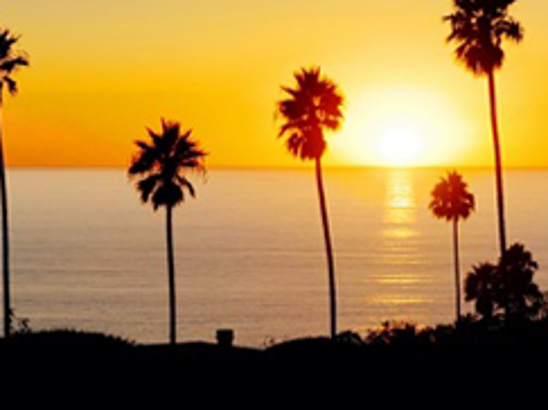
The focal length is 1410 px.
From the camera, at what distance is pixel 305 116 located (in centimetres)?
7689

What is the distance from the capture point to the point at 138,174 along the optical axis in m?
77.3

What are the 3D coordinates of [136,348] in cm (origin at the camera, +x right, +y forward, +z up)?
(-449, 4737, -473)

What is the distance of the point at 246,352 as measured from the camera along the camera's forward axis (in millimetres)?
49291

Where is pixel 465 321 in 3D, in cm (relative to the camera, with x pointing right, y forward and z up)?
(923, 6759, -562)

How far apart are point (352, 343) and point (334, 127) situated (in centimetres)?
2662

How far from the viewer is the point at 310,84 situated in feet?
251

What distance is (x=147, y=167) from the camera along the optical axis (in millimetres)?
76584

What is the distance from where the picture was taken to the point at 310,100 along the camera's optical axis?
252ft

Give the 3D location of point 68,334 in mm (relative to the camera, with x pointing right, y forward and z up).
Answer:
(-6625, 47037, -4228)

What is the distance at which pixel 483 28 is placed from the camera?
68630mm

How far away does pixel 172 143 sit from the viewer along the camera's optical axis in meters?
76.2

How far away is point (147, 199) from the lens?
77019 millimetres
